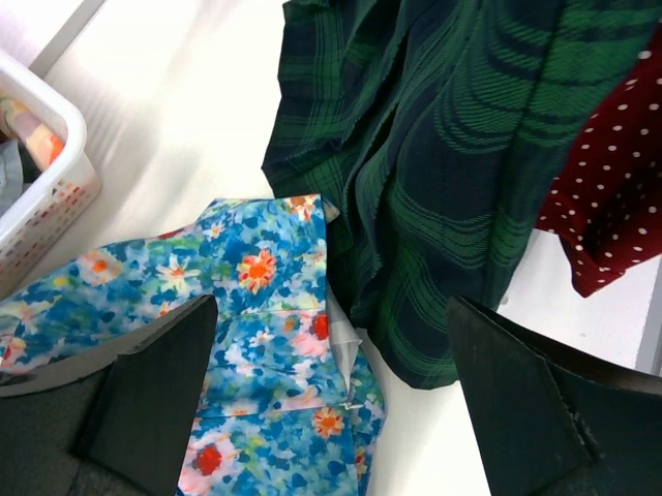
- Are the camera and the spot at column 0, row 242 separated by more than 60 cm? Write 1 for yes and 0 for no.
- 0
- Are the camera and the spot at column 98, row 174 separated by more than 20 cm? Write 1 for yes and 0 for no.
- 1
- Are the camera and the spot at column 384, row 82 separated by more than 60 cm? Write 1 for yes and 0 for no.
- 0
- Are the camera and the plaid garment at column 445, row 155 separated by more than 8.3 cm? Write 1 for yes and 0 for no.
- 1
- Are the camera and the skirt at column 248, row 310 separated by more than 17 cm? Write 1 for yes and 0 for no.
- 1
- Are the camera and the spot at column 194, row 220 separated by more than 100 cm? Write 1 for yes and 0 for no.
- 0
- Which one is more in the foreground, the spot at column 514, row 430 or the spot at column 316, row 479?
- The spot at column 514, row 430.
